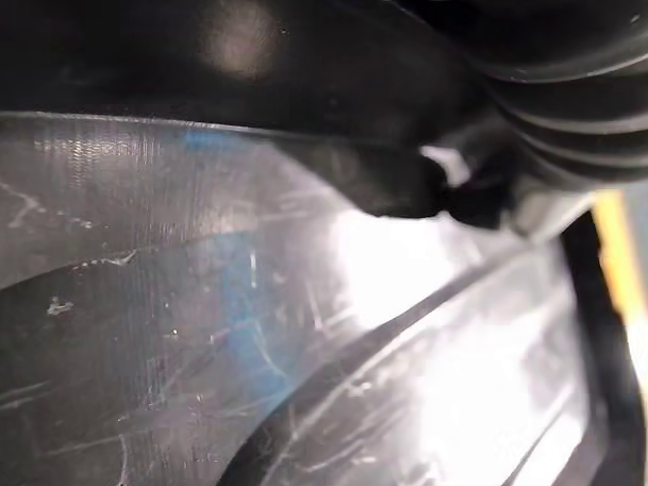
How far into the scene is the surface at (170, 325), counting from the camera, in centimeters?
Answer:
About 7.0 cm
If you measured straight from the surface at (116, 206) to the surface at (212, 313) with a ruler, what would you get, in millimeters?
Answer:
About 30 mm
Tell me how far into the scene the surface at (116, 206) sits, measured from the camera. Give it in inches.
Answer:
About 2.7 in
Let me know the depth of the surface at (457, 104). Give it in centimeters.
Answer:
About 9.2 cm
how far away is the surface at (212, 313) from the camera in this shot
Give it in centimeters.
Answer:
About 7.6 cm
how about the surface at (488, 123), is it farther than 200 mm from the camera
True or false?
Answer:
False
